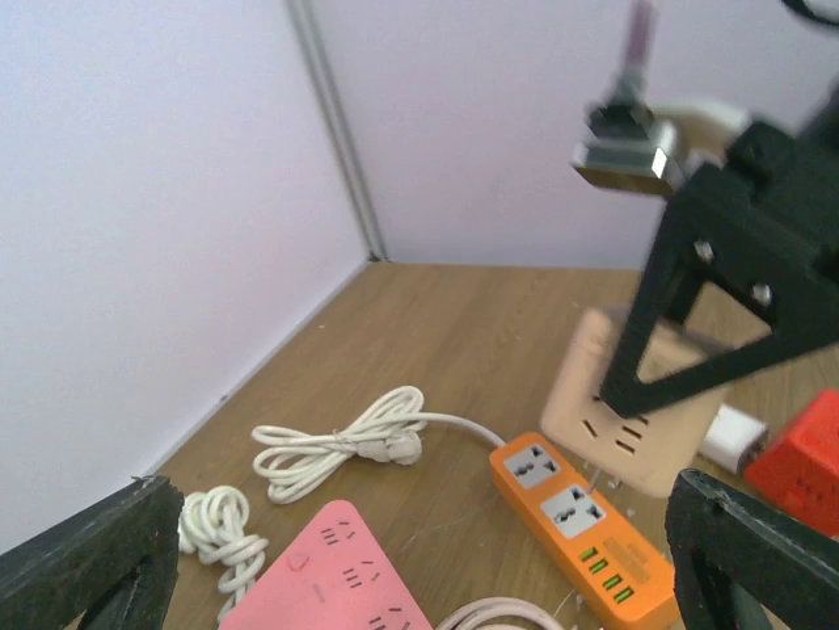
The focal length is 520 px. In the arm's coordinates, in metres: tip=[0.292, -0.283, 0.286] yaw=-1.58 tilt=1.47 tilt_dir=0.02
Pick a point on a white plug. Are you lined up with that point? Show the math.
White plug: pixel (736, 439)
Where the gripper would land if lowered straight down: below the image
Error right in the image ≈ 0.178 m
Error up in the image ≈ 0.215 m
Image right, in the arm's axes = (cos(yaw), sin(yaw)) = (cos(-1.58), sin(-1.58)) = (-0.009, -1.000)
Image up, in the arm's axes = (-sin(yaw), cos(yaw)) = (1.000, -0.009)
Move = error right × image right + error up × image up = 0.178 × (-0.009, -1.000) + 0.215 × (1.000, -0.009) = (0.213, -0.180) m
Goal = tip + move = (0.292, -0.283) + (0.213, -0.180) = (0.505, -0.463) m
Distance to move = √(0.213² + (-0.180)²) = 0.279 m
Lined up (within 0.02 m)? 0.279 ≥ 0.02, so no
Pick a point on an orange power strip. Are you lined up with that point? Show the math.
Orange power strip: pixel (616, 570)
Where the gripper would land if lowered straight down: below the image
Error right in the image ≈ 0.063 m
Error up in the image ≈ 0.125 m
Image right, in the arm's axes = (cos(yaw), sin(yaw)) = (cos(-1.58), sin(-1.58)) = (-0.009, -1.000)
Image up, in the arm's axes = (-sin(yaw), cos(yaw)) = (1.000, -0.009)
Move = error right × image right + error up × image up = 0.063 × (-0.009, -1.000) + 0.125 × (1.000, -0.009) = (0.124, -0.064) m
Goal = tip + move = (0.292, -0.283) + (0.124, -0.064) = (0.416, -0.347) m
Distance to move = √(0.124² + (-0.064)²) = 0.140 m
Lined up (within 0.02 m)? 0.140 ≥ 0.02, so no
